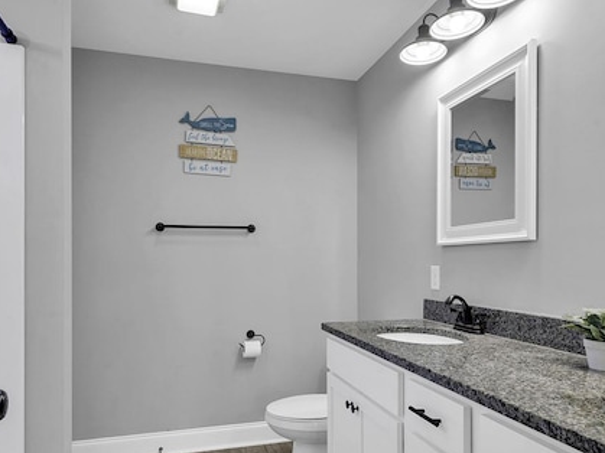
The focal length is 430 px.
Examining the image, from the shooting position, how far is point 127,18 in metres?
2.34

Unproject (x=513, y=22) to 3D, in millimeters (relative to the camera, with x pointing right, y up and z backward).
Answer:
(818, 789, -1779)

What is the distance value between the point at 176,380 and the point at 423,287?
1619 mm

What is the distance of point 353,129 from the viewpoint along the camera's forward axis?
3.15m

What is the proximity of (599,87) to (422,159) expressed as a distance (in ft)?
3.25

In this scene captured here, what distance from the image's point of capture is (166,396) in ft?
8.53

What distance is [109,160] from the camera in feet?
8.55

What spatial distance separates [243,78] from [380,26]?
0.93 m

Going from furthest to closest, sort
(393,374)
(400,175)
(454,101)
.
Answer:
(400,175), (454,101), (393,374)

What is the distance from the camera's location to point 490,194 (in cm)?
188

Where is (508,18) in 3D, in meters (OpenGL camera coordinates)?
(0.81, 0.82, -1.80)

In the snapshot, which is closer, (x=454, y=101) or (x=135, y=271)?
(x=454, y=101)

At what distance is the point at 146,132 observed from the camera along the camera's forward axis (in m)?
2.69

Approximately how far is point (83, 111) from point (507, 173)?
2334mm

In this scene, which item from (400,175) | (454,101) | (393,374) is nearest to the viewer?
(393,374)

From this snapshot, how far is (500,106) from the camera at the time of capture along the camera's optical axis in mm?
1832

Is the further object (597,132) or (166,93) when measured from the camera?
(166,93)

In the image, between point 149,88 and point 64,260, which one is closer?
point 64,260

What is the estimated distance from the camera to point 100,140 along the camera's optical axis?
260 cm

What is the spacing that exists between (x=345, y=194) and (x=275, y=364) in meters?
1.29

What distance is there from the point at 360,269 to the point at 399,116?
3.45 feet

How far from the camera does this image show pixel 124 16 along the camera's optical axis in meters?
2.33

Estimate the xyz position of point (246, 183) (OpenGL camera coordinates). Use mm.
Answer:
(-378, 275, -2862)
